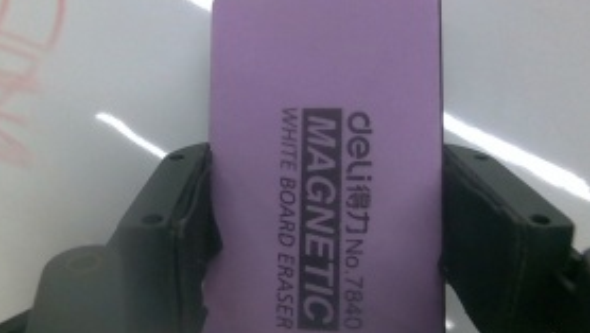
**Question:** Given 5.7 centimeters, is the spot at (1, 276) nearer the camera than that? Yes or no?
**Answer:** No.

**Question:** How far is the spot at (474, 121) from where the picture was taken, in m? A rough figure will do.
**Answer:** Approx. 0.12 meters.

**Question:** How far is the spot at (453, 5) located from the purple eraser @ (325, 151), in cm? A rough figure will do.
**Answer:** Approx. 7 centimeters.

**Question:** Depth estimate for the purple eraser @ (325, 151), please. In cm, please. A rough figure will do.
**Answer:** Approx. 8 centimeters.

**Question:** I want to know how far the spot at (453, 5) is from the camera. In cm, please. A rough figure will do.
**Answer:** Approx. 12 centimeters.

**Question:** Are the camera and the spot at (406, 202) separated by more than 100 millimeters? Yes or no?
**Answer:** No.

